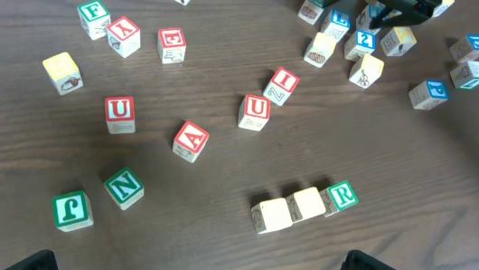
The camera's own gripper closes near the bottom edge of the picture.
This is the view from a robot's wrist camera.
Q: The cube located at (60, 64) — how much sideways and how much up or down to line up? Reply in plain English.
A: Needs 0.152 meters left and 0.028 meters up to point at the cube located at (60, 64).
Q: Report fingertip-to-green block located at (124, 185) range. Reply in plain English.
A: 0.207 meters in a straight line.
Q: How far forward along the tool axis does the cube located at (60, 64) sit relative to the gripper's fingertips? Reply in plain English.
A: I'd say 0.268 meters.
